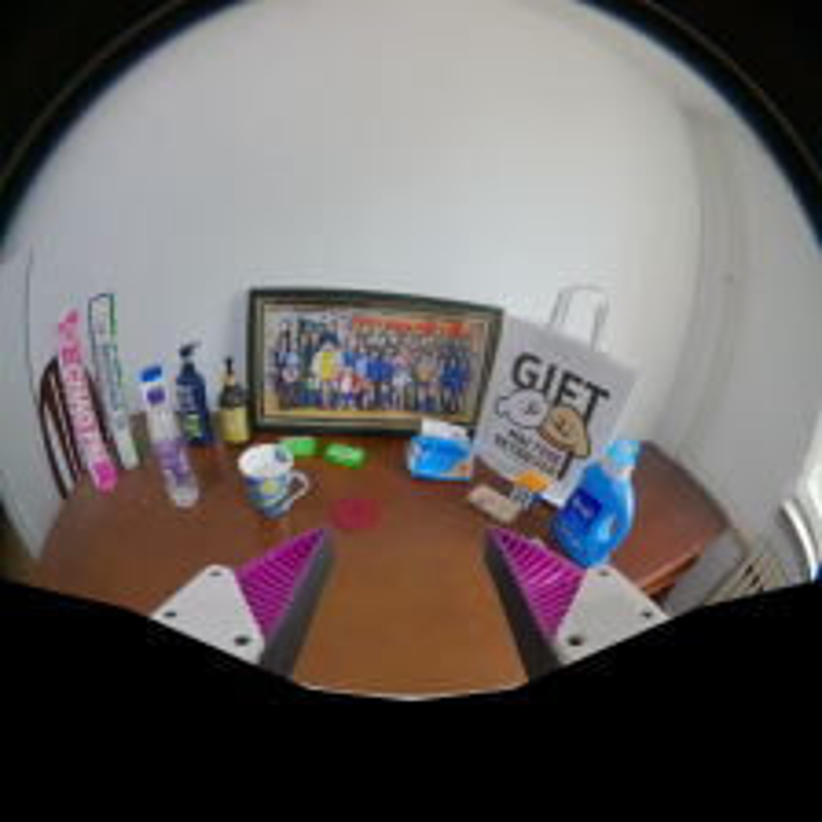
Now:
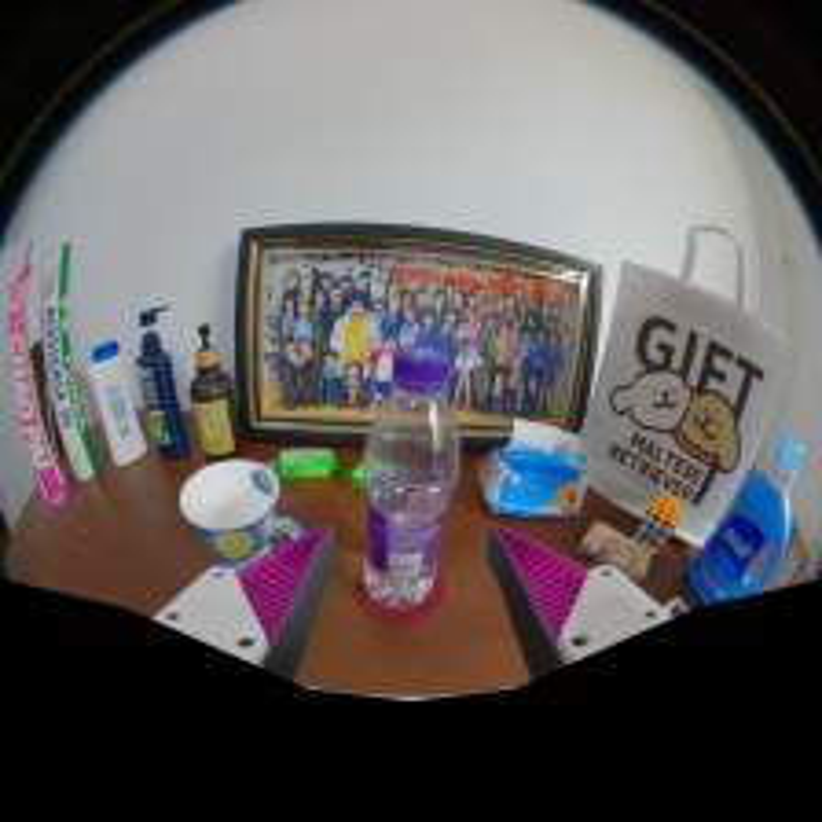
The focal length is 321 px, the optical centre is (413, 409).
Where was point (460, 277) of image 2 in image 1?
[397, 322]
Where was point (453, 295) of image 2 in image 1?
[391, 335]
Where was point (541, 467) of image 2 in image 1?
[442, 448]
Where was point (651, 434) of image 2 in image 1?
[522, 430]
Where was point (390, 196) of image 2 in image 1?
[351, 262]
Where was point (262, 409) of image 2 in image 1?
[264, 410]
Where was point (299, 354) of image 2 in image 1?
[290, 374]
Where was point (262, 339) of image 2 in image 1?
[265, 364]
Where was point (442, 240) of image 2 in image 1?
[385, 299]
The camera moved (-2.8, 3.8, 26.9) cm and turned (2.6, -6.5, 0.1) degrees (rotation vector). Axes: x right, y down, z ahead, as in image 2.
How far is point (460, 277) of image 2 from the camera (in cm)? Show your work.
Same point in image 1: (397, 322)
Lens distortion: too large to triangulate
Depth: about 46.2 cm
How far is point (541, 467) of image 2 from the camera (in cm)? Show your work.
Same point in image 1: (442, 448)
Lens distortion: too large to triangulate
Depth: about 37.3 cm
